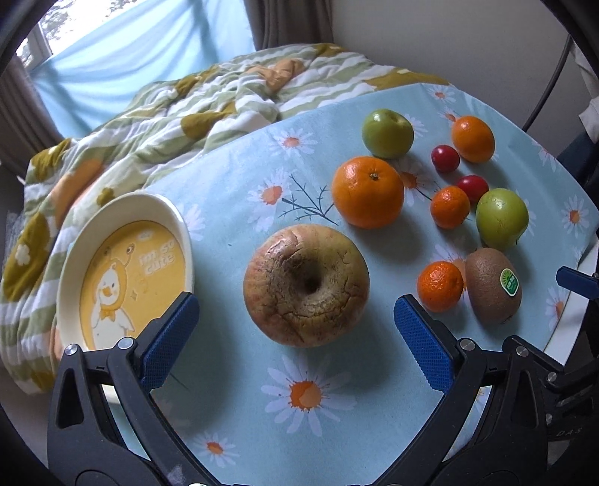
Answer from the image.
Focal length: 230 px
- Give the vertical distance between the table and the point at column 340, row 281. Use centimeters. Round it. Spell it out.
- Six centimetres.
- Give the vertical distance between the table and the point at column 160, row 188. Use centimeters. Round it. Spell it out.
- Zero centimetres.
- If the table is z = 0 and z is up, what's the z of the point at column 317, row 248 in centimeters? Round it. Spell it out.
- Six centimetres.
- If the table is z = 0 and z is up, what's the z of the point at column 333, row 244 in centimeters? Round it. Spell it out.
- Six centimetres.
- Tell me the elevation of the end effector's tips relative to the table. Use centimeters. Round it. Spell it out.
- Four centimetres.
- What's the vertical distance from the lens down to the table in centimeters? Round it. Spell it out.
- Seventeen centimetres.
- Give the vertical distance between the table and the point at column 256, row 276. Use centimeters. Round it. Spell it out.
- Six centimetres.
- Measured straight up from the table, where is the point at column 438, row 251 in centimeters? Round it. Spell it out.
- Zero centimetres.
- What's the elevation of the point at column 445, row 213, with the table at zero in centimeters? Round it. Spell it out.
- Two centimetres.
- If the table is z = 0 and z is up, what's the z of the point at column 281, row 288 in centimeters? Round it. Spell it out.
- Six centimetres.
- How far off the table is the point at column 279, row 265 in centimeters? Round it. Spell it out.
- Six centimetres.
